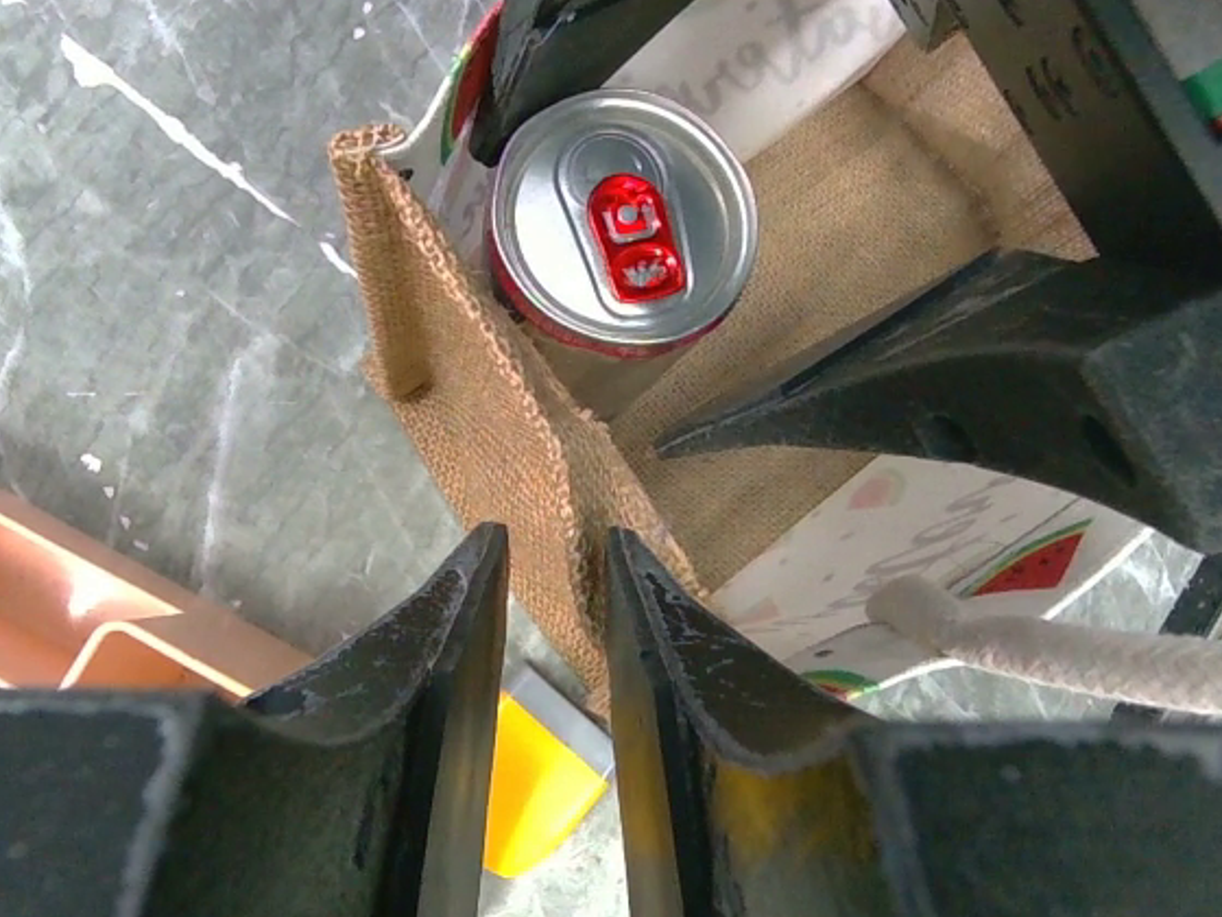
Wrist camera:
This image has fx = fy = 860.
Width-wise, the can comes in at 5.1 cm.
